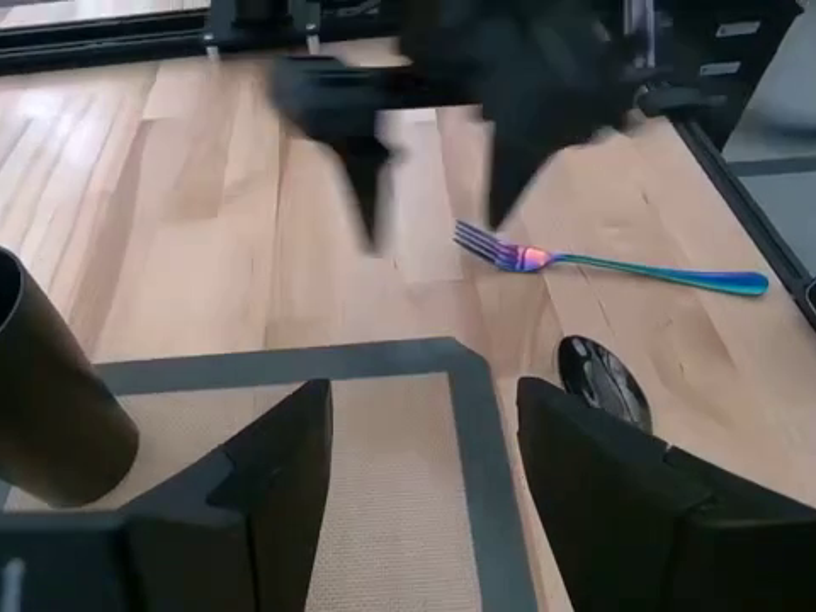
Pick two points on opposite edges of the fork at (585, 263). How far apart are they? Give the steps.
Actual size ≈ 20.0 cm
Edges: (454, 241), (761, 293)
Apparent size = √((761 − 454)² + (293 − 241)²) = 311 px
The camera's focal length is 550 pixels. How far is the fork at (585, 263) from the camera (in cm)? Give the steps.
Distance = focal length × actual size / apparent size = 550 × 20.0 / 311 = 35.4 cm
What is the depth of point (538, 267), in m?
0.374
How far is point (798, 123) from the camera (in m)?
1.725
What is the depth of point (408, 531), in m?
0.273
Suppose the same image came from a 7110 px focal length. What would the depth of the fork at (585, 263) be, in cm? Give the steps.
Distance = focal length × actual size / apparent size = 7110 × 20.0 / 311 = 457.2 cm
